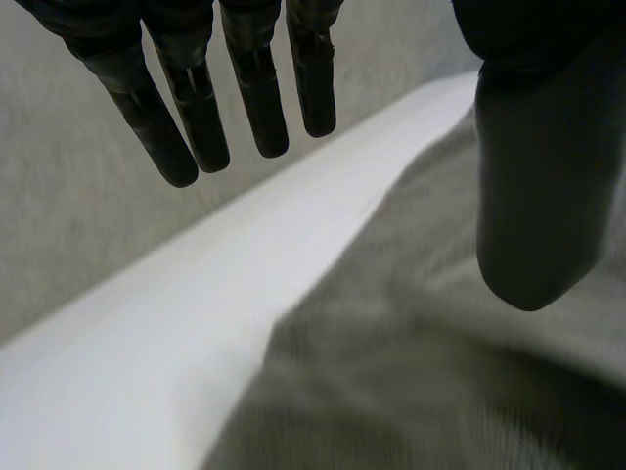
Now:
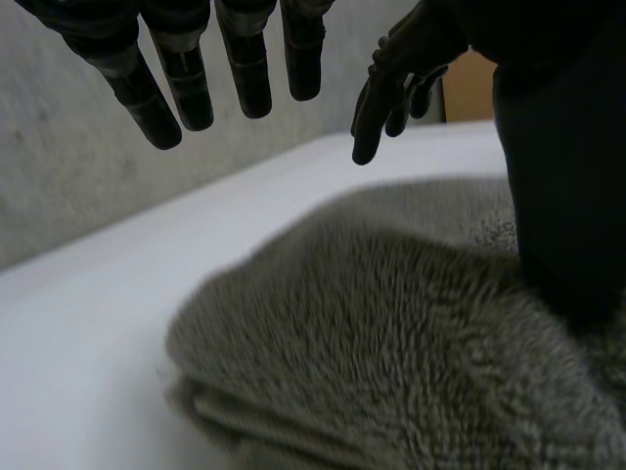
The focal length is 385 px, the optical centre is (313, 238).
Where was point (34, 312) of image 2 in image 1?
[266, 222]
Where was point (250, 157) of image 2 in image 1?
[367, 110]
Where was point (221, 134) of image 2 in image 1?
[344, 94]
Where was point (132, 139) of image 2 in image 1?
[285, 107]
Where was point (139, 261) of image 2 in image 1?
[318, 188]
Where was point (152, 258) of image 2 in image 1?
[327, 185]
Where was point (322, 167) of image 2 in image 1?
[433, 109]
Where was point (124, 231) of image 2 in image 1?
[291, 175]
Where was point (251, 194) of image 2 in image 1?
[381, 137]
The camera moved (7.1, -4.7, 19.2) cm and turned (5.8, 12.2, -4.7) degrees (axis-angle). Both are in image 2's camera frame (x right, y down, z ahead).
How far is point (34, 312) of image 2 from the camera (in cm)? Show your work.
In image 1: (266, 222)
Lens distortion: small
Without the rotation = (266, 222) rotated by (-5.8, -12.2, 4.7) degrees = (179, 254)
Disparity in x = 179 − 34 = 145 px
Pixels from centre = 179 − 313 = -134 px
Depth = (focal length × move right − pixels from centre × move ahead) ÷ disparity = (385 × 7.1 − (-134) × 19.2) ÷ 145 = (2733.5 − (-2572.8)) ÷ 145 = 5306.3 ÷ 145 = 36.6 cm
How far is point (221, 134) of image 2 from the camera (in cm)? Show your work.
In image 1: (344, 94)
Lens distortion: small
Without the rotation = (344, 94) rotated by (-5.8, -12.2, 4.7) degrees = (272, 136)
Disparity in x = 272 − 221 = 51 px
Pixels from centre = 272 − 313 = -41 px
Depth = (focal length × move right − pixels from centre × move ahead) ÷ disparity = (385 × 7.1 − (-41) × 19.2) ÷ 51 = (2733.5 − (-787.2)) ÷ 51 = 3520.7 ÷ 51 = 69.0 cm
